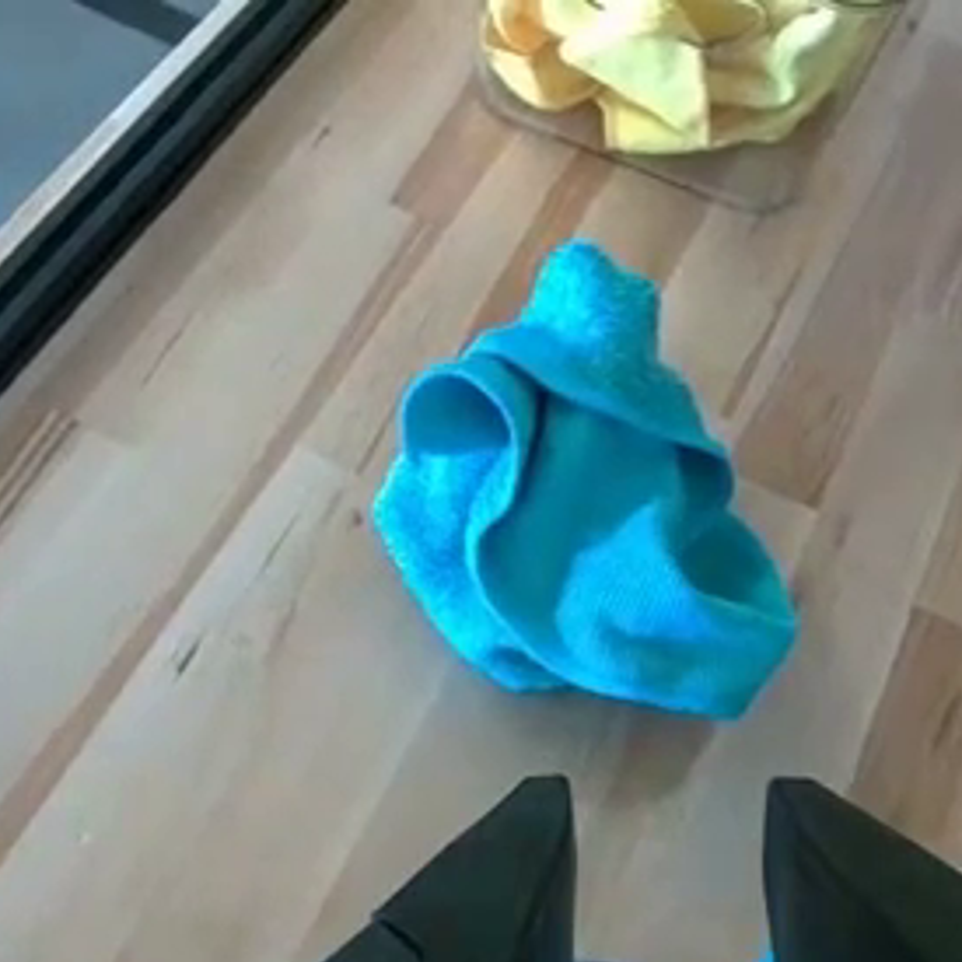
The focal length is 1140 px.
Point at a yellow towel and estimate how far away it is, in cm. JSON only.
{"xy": [704, 71], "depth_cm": 43.7}
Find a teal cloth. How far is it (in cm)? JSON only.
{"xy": [589, 575], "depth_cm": 33.3}
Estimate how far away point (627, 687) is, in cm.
32.2
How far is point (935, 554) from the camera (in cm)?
42.3
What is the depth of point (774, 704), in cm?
38.7
